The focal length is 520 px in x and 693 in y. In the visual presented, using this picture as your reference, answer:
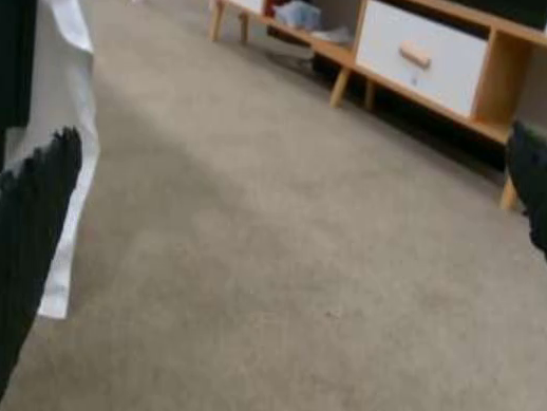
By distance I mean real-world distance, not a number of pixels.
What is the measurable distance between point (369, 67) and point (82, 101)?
1333 mm

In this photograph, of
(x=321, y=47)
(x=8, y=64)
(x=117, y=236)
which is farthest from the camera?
(x=321, y=47)

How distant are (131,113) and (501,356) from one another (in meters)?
1.02

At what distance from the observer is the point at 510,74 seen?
1672mm

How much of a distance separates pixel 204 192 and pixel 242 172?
17.3 cm

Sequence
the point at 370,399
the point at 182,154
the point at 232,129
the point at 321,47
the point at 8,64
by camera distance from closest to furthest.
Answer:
1. the point at 8,64
2. the point at 370,399
3. the point at 182,154
4. the point at 232,129
5. the point at 321,47

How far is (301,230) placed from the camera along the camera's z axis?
113.2 centimetres

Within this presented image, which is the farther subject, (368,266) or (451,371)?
(368,266)

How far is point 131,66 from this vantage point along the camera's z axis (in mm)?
1814

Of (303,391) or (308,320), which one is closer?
(303,391)

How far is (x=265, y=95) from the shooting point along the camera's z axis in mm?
1935

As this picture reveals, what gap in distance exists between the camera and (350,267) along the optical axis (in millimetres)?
1053

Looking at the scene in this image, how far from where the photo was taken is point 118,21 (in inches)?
91.52

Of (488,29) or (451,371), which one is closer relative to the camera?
(451,371)

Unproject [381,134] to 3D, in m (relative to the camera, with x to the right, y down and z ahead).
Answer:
(0.391, -0.196, 1.869)

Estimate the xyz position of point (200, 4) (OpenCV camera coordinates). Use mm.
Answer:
(-478, -985, 3271)

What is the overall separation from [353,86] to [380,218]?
3.497ft

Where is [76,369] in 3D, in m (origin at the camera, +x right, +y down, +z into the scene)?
(-0.255, 0.158, 0.668)

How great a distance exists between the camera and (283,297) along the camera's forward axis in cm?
91.5

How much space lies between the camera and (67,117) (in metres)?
0.69

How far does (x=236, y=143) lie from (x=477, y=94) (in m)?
0.76

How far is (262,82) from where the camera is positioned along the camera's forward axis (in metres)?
2.07

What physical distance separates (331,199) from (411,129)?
0.86 metres
